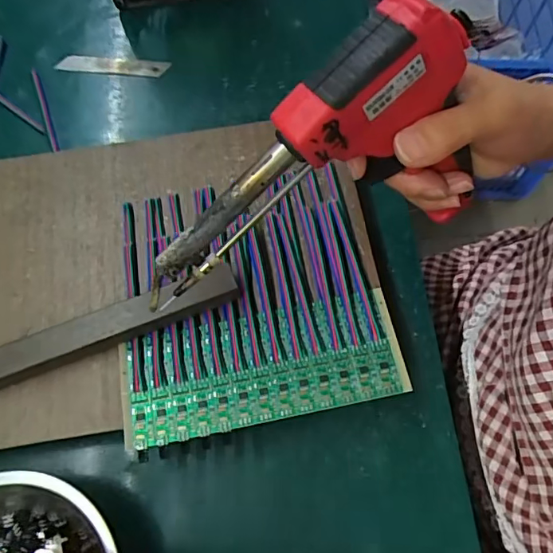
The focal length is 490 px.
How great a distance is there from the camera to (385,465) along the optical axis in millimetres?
298

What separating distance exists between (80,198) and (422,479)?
287mm

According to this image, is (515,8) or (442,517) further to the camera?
(515,8)

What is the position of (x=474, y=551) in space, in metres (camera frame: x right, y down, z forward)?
(0.112, 0.156, 0.278)

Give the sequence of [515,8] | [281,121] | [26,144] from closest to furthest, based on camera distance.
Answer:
1. [281,121]
2. [26,144]
3. [515,8]

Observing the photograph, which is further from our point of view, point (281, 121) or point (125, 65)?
point (125, 65)

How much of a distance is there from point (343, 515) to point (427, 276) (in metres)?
0.266

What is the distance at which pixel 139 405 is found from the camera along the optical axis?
0.287 metres

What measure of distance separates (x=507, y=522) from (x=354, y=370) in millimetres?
159

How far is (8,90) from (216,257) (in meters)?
0.305

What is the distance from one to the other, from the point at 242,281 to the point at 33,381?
0.137 metres

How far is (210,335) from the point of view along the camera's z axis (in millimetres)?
302

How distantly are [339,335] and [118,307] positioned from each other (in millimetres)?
133

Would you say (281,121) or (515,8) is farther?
(515,8)

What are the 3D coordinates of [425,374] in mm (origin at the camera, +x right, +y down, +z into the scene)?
(96, 63, 317)

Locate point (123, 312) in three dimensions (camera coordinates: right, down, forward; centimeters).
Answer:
(-9.0, 2.1, 29.0)

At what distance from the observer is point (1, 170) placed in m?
0.354

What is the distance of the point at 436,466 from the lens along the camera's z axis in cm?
29.6

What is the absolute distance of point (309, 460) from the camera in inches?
11.89

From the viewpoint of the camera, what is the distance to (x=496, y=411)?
345 millimetres

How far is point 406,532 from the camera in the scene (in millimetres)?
285

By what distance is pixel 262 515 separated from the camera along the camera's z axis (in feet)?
0.958

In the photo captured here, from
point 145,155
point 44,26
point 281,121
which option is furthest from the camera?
point 44,26
